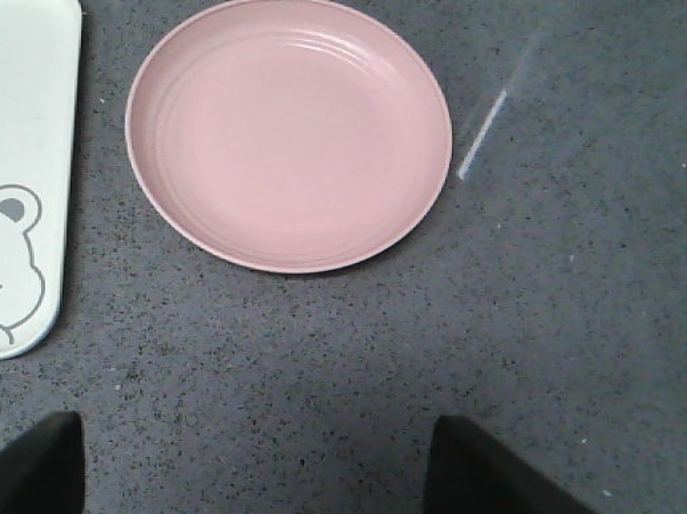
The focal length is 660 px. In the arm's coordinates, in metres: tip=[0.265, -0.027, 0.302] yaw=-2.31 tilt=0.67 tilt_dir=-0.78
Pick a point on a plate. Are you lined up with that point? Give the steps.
Plate: at (289, 133)
Where the gripper would land if it went straight down: (238, 490)
Offset right in the image: about 0.028 m
Offset up in the image: about 0.220 m
Image right, in the arm's axes = (cos(yaw), sin(yaw)) = (cos(-2.31), sin(-2.31)) = (-0.674, -0.739)
Image up, in the arm's axes = (-sin(yaw), cos(yaw)) = (0.739, -0.674)
Move = offset right * image right + offset up * image up = 0.028 * (-0.674, -0.739) + 0.220 * (0.739, -0.674) = (0.144, -0.169) m
Goal = tip + move = (0.265, -0.027) + (0.144, -0.169) = (0.409, -0.196) m
Distance to move = sqrt(0.144^2 + (-0.169)^2) = 0.222 m
Lined up (within 0.02 m)? 0.222 >= 0.02, so no
